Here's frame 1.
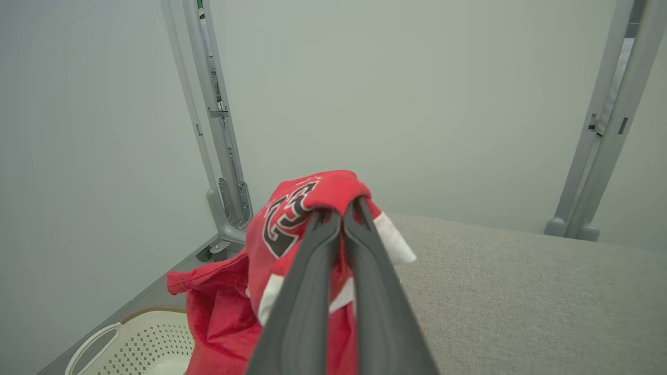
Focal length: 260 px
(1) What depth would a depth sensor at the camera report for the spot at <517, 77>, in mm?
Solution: Approx. 543 mm
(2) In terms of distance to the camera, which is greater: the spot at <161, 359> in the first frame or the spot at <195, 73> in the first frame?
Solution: The spot at <195, 73> in the first frame
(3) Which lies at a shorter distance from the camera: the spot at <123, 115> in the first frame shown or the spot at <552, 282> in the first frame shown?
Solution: The spot at <552, 282> in the first frame shown
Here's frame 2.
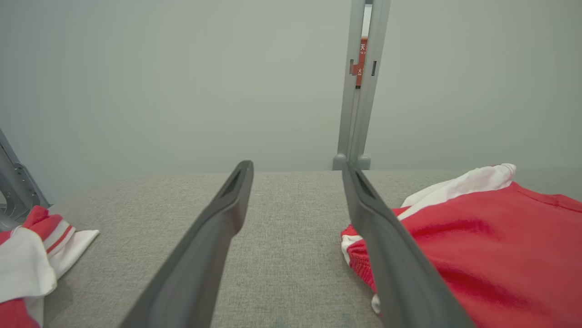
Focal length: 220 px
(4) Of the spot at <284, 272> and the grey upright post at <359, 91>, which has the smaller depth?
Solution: The spot at <284, 272>
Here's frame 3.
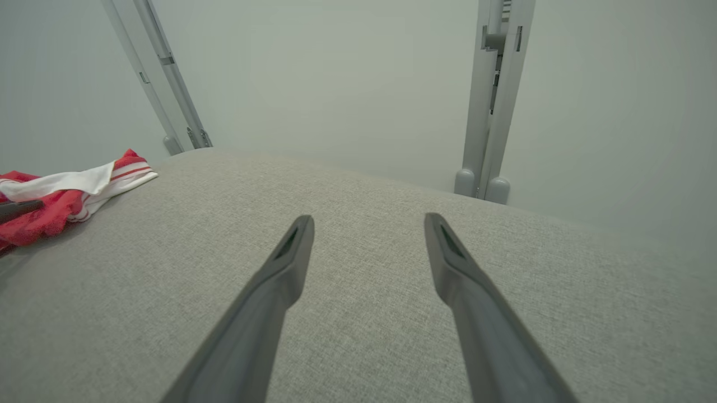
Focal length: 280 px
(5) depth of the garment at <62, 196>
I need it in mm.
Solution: Approx. 322 mm
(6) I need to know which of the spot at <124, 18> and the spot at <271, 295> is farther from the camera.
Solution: The spot at <124, 18>
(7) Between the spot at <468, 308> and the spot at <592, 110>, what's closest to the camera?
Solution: The spot at <468, 308>
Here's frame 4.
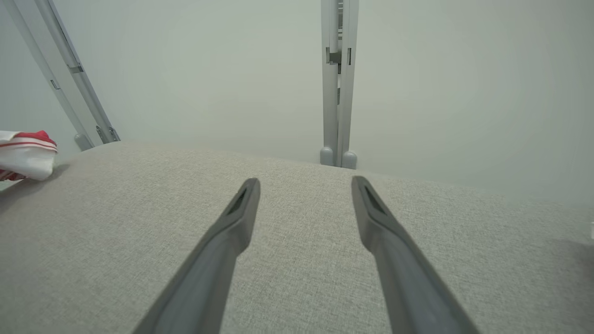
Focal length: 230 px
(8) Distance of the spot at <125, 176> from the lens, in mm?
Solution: Approx. 359 mm
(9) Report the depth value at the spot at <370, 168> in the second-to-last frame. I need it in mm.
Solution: Approx. 720 mm
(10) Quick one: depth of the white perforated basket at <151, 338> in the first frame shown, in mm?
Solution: Approx. 568 mm
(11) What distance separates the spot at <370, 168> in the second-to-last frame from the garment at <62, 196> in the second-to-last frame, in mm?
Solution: Approx. 564 mm
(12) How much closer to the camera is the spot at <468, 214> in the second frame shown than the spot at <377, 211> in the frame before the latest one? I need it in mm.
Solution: 80 mm
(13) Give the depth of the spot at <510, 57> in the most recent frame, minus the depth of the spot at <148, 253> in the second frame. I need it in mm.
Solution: 195 mm
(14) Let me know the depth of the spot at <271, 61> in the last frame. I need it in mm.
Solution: Approx. 596 mm
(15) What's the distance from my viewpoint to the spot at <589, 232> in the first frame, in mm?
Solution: Approx. 591 mm
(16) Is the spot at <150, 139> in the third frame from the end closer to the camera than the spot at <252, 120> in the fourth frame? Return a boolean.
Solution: True
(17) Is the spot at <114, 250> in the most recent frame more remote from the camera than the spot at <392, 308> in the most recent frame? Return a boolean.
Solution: True
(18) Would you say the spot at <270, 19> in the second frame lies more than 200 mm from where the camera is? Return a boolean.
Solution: True
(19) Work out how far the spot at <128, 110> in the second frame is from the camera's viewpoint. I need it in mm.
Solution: Approx. 577 mm
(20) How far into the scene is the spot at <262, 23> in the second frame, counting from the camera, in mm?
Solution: Approx. 495 mm
